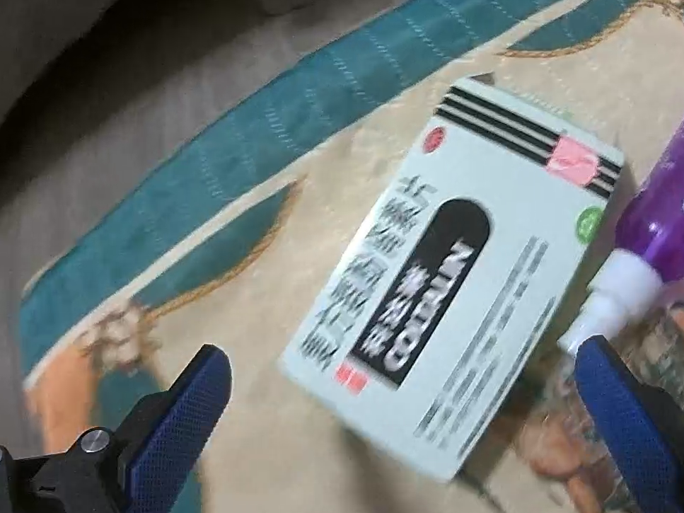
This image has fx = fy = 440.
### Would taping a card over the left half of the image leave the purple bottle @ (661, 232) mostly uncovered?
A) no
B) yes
B

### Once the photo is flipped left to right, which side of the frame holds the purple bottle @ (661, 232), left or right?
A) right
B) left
B

